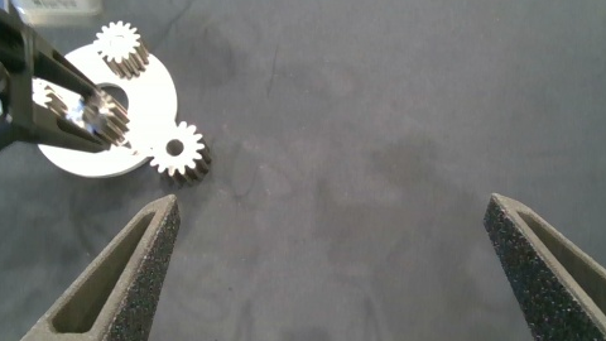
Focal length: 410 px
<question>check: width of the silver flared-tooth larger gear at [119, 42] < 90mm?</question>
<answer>Yep</answer>
